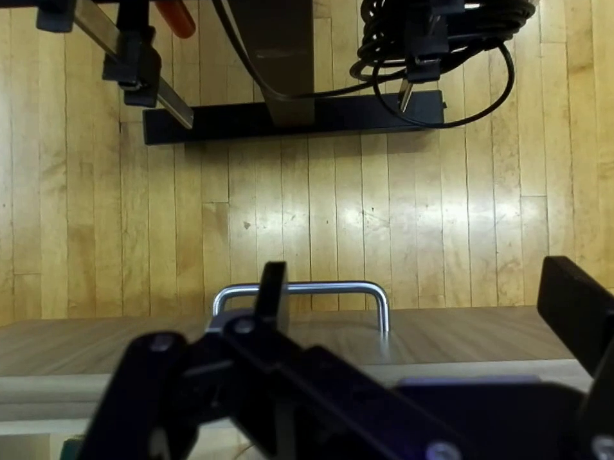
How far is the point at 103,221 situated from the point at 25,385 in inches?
32.21

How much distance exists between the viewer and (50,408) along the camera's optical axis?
222mm

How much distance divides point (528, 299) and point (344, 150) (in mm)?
504

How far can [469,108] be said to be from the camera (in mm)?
996

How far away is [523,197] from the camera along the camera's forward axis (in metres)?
0.993

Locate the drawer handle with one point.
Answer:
[332,286]

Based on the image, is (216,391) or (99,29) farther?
(99,29)

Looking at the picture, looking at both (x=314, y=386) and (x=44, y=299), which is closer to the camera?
(x=314, y=386)

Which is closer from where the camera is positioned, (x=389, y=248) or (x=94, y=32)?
(x=94, y=32)

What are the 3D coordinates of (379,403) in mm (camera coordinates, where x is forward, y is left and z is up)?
(83, -13, -31)

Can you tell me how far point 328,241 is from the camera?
0.986 meters

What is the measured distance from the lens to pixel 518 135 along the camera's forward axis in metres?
0.995

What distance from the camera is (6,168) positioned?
98.5cm

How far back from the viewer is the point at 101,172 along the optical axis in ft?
3.232

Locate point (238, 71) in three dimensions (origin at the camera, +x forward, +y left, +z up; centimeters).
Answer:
(95.8, 13.7, 32.0)

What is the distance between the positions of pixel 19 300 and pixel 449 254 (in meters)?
0.884

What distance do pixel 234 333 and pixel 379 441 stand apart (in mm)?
50

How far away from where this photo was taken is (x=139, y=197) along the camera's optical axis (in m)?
0.984
